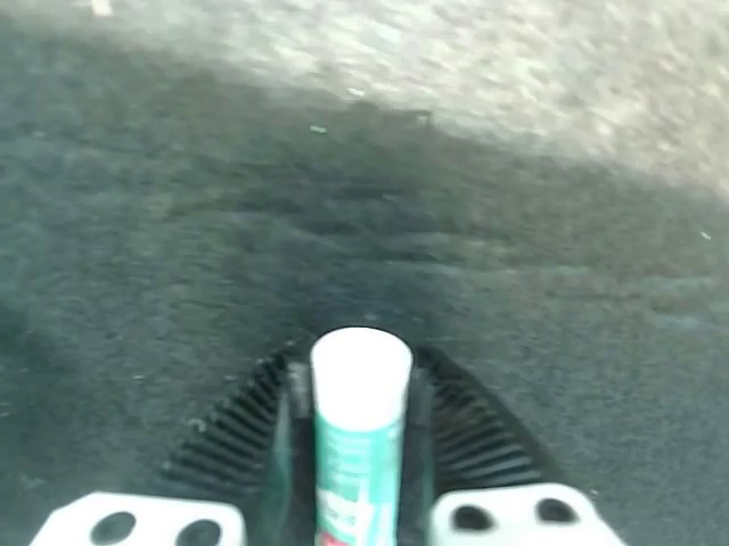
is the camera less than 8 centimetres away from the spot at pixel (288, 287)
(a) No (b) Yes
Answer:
a
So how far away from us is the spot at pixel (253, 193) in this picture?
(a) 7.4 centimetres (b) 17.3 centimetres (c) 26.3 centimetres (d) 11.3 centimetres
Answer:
d
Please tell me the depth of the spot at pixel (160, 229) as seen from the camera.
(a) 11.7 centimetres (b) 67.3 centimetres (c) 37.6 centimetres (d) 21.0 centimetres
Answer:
a
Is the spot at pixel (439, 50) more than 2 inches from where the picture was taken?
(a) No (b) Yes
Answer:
b
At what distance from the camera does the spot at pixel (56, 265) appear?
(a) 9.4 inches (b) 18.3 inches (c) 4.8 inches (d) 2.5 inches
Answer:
c
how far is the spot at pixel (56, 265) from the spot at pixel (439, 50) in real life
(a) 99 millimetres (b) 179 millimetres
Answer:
a
